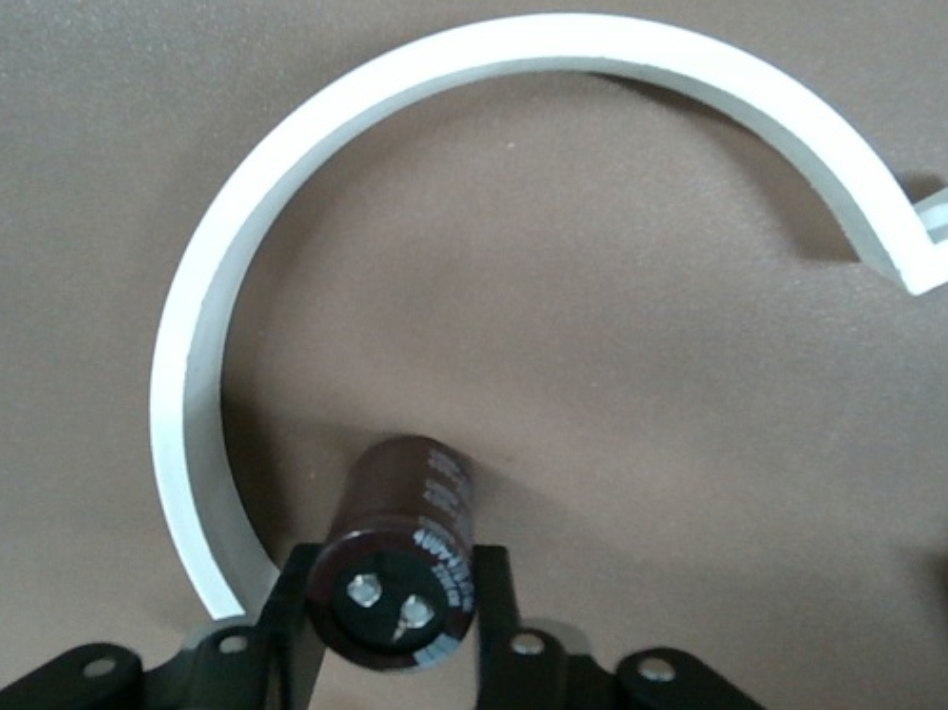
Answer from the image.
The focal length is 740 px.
Input: Quick check: width of the capacitor?
Output: 1.1 inches
Input: what length is the capacitor
Output: 1.9 inches
Input: Say how far the capacitor @ (402,549) is from the white C-shaped clip @ (231,284).
Output: 2.5 inches
